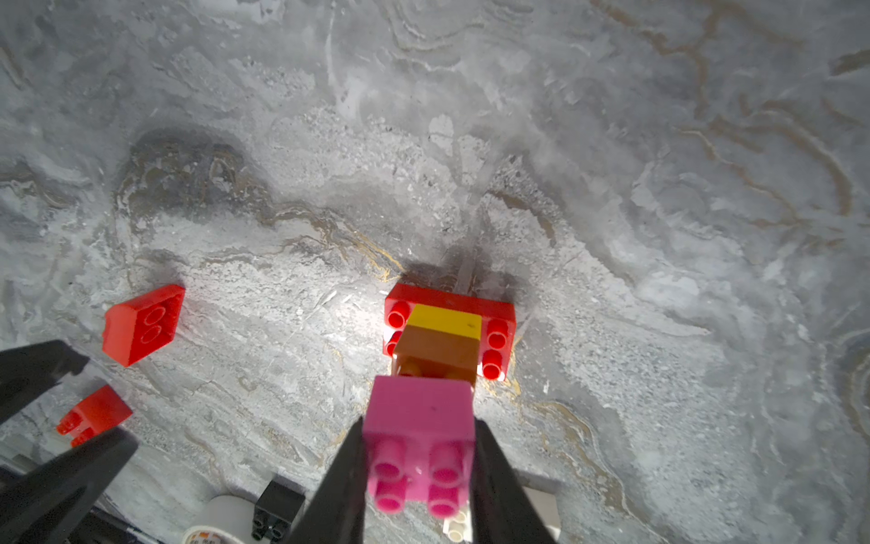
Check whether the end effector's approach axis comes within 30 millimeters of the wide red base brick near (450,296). yes
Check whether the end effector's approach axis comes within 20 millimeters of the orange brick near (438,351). yes
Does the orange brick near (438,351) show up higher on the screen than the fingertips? yes
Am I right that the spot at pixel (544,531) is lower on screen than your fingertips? yes
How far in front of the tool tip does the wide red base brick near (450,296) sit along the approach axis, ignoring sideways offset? 7.3 centimeters
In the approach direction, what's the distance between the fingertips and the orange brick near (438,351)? 3.3 centimeters
